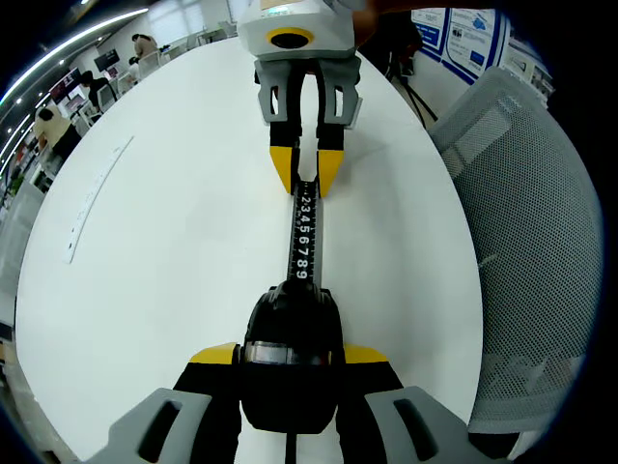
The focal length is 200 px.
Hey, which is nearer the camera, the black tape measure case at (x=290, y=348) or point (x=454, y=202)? the black tape measure case at (x=290, y=348)
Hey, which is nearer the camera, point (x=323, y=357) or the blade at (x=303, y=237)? point (x=323, y=357)
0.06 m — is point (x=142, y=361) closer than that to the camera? no
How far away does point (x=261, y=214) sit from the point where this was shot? 196 mm
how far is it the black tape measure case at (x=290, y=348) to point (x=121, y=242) 260 mm
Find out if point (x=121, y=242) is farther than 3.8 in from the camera yes
